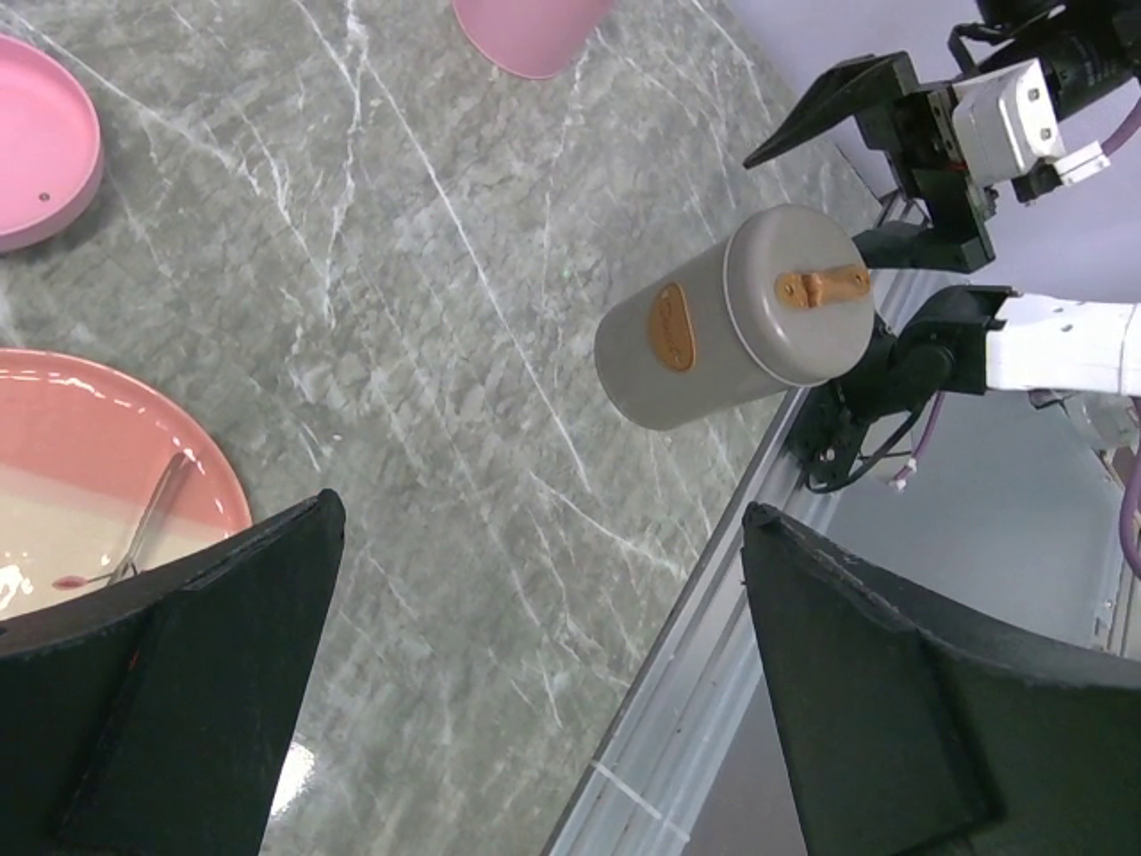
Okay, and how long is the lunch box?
19.1 cm.

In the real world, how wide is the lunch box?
9.6 cm.

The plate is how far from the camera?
34.2 cm.

